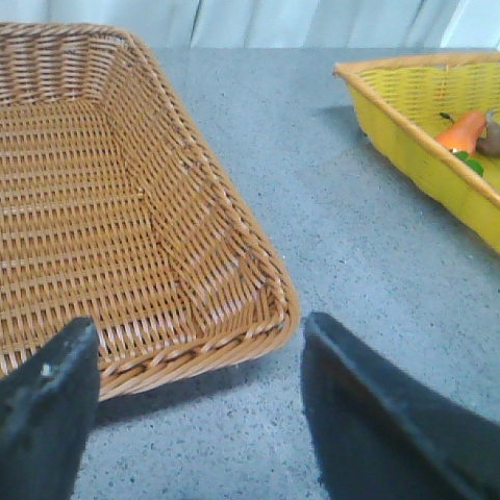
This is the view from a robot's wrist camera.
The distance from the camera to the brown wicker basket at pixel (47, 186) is 37 centimeters.
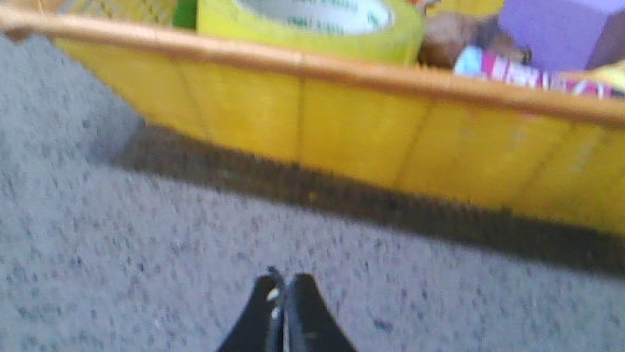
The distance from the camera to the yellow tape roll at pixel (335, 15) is 30 centimeters.
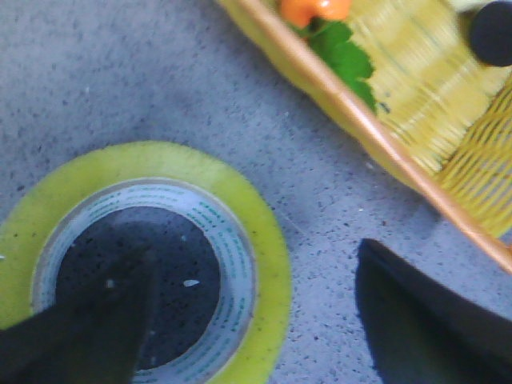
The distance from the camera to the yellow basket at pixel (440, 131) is 28 centimeters.
